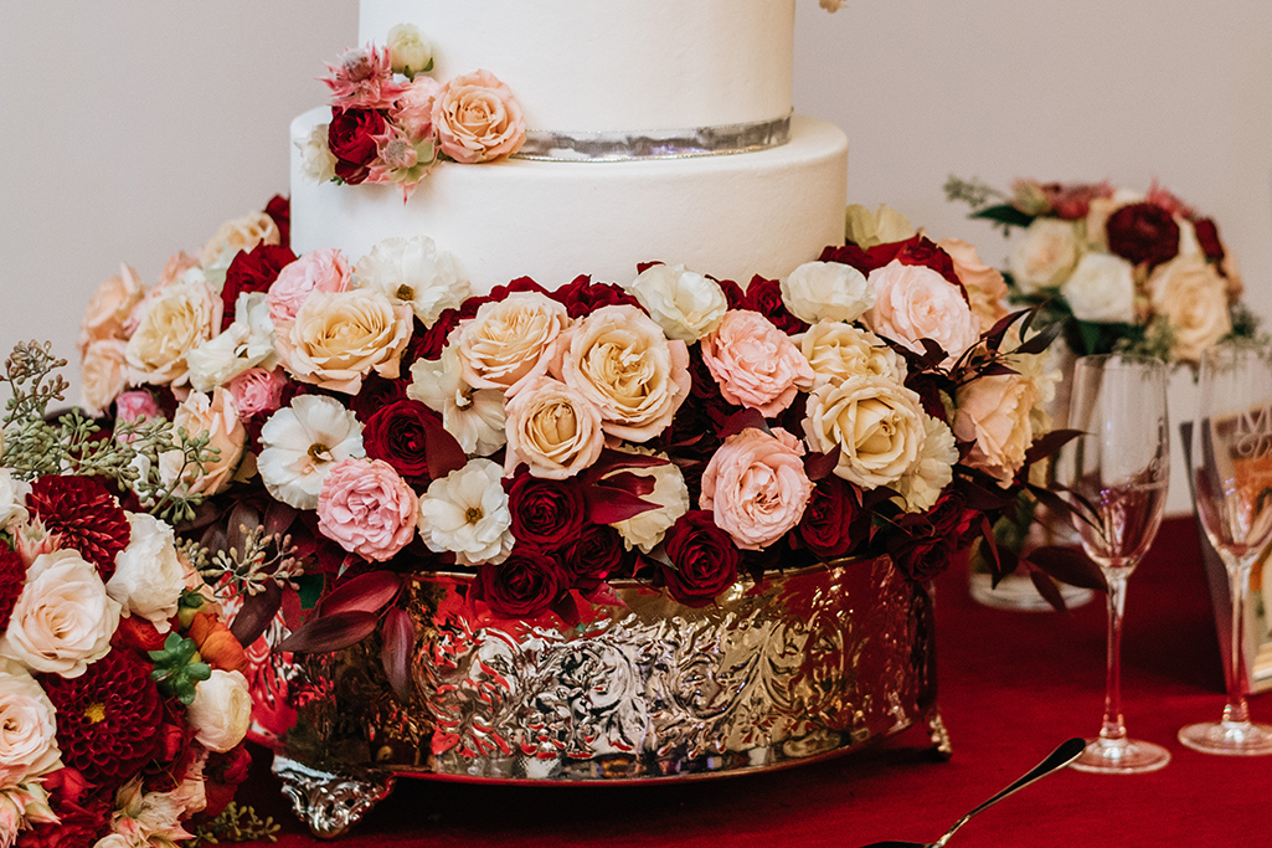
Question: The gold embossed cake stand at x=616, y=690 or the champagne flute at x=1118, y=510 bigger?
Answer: gold embossed cake stand

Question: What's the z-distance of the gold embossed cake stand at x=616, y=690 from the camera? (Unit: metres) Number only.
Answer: 1.53

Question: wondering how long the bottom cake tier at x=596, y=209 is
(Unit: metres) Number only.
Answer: 0.28

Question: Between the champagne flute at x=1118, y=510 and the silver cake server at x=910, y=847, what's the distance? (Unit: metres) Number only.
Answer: 0.22

